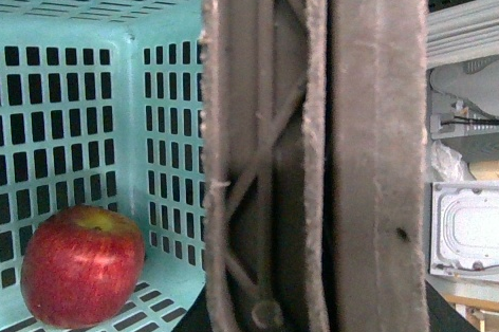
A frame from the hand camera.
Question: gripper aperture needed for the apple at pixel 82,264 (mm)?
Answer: 72 millimetres

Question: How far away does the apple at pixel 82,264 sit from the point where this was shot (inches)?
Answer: 10.1 inches

